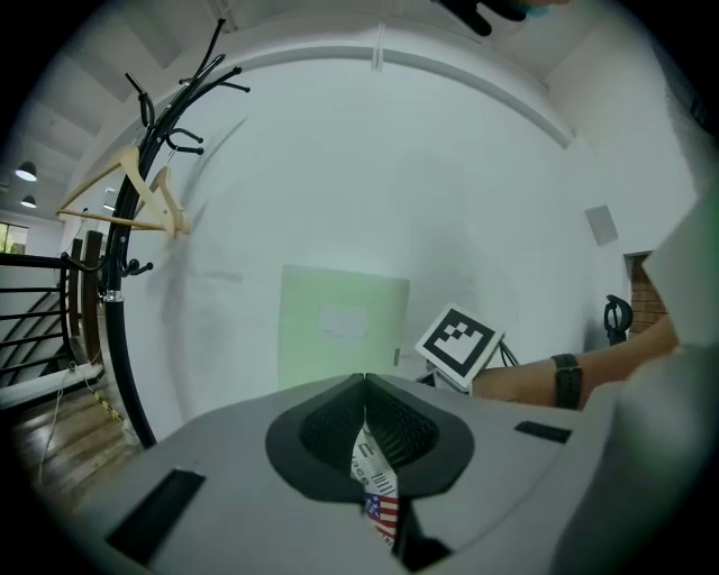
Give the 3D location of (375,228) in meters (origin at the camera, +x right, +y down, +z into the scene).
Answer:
(0.035, -0.149, 0.403)

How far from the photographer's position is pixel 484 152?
1.409 feet

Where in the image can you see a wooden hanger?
[118, 199]

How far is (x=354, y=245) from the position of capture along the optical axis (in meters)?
0.399

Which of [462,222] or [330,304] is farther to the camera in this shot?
[462,222]

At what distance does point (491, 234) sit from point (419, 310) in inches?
12.99

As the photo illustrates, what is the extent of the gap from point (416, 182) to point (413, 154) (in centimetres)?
10.4

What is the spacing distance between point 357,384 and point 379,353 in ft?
0.783

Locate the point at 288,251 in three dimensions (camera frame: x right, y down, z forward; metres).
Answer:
(-0.179, -0.093, 0.390)

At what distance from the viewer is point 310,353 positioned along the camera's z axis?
30.2 centimetres

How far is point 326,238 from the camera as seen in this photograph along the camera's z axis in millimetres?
396

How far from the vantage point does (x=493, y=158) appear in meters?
0.432

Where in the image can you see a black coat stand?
[118, 292]

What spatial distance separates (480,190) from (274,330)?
715mm

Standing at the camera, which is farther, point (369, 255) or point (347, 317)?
point (369, 255)

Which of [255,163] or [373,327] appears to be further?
[255,163]

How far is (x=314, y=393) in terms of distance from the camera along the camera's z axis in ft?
0.262

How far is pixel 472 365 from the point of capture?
131 millimetres

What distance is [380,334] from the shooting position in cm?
32.0
